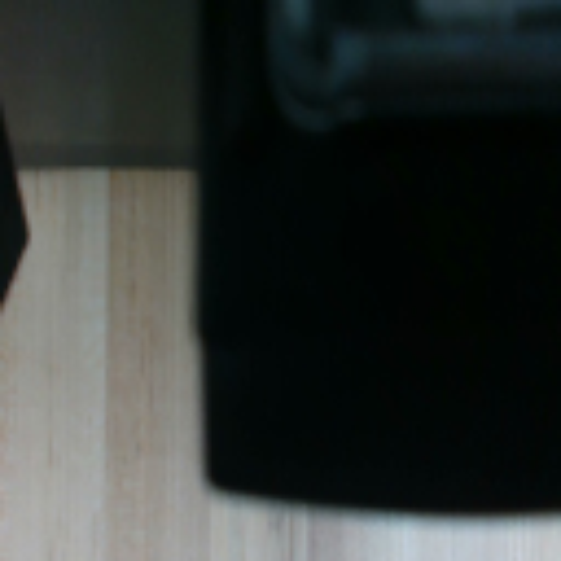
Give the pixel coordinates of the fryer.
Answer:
(374, 265)

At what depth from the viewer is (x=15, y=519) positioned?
6.79 inches

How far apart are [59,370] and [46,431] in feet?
0.05

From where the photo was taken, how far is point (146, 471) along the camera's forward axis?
0.569 feet

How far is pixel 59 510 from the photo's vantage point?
0.17 m

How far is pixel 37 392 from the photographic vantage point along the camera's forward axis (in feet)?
0.57

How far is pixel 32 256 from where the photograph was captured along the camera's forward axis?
17.5 centimetres

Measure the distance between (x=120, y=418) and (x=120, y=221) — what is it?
4.7cm

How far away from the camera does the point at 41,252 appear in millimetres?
175

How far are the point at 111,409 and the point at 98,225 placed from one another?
4.4 centimetres

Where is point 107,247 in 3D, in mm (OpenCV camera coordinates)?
(-56, -8, 175)

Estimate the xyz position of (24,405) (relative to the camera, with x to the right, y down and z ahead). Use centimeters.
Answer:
(-8.2, 3.0, 17.4)

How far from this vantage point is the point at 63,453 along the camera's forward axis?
0.17m

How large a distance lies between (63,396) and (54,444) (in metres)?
0.01

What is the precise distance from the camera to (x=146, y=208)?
17.6 centimetres
